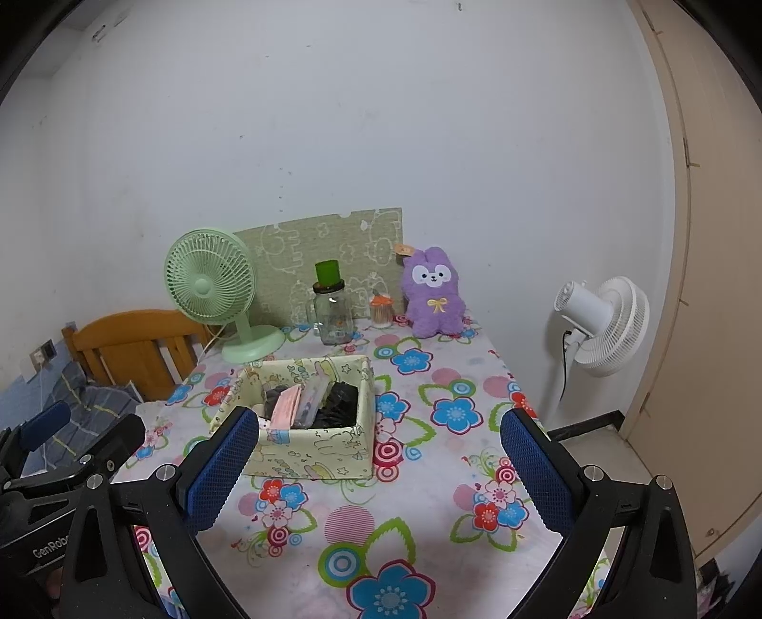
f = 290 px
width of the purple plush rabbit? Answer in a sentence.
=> To fit around the purple plush rabbit, the fingers should spread 12.7cm.
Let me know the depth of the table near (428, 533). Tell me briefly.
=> The depth of the table is 25.9cm.
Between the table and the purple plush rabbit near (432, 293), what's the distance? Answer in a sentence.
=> A string stretched from the table to the purple plush rabbit would measure 49.2cm.
